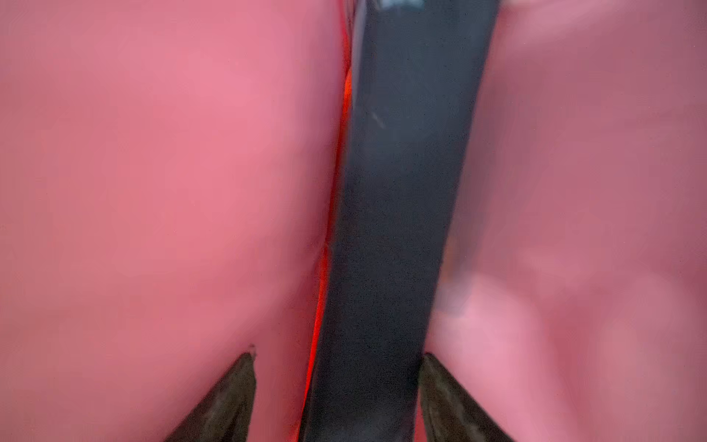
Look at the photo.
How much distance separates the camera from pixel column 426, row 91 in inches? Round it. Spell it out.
Three inches.
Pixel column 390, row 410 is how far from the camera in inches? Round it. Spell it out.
Four inches.
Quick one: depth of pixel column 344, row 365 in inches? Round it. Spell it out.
Four inches.
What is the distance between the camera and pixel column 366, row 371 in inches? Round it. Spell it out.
Four inches.
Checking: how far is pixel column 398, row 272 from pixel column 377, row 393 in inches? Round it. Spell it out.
Two inches.
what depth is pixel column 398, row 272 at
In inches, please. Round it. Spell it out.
Four inches.
